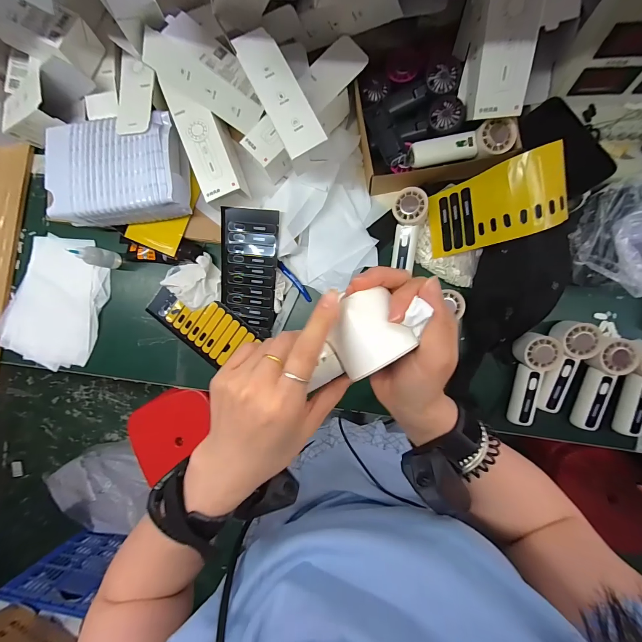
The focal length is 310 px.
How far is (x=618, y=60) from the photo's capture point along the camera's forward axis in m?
0.43

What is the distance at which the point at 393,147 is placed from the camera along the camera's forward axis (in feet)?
1.71

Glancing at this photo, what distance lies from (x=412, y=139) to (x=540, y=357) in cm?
41.1

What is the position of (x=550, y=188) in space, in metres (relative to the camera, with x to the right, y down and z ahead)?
(0.313, -0.181, 0.427)

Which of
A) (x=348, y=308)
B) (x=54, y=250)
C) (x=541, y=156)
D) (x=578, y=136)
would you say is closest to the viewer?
(x=348, y=308)

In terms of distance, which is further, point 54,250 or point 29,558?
point 29,558

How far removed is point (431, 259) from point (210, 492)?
490mm

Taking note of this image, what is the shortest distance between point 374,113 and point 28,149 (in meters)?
0.71

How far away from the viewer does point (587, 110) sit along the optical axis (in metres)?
0.49

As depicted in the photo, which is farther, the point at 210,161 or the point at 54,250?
the point at 54,250

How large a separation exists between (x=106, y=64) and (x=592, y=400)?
1.01 meters

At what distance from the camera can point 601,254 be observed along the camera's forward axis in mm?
501

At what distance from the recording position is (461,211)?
50.6 cm

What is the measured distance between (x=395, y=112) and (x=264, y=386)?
20.52 inches

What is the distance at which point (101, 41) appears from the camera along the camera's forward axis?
546 mm

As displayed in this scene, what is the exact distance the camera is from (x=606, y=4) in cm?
38.8

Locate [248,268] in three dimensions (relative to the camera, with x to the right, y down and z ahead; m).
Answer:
(-0.137, -0.099, 0.591)

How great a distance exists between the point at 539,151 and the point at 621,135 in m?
0.20

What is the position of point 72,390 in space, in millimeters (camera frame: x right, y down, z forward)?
(-1095, 307, 1386)

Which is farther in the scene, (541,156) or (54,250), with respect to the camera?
(54,250)

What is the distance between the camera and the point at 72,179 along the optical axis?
1.759 ft

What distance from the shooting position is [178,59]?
0.47 metres

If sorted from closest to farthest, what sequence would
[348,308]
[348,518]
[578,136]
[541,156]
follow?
[348,308], [348,518], [541,156], [578,136]
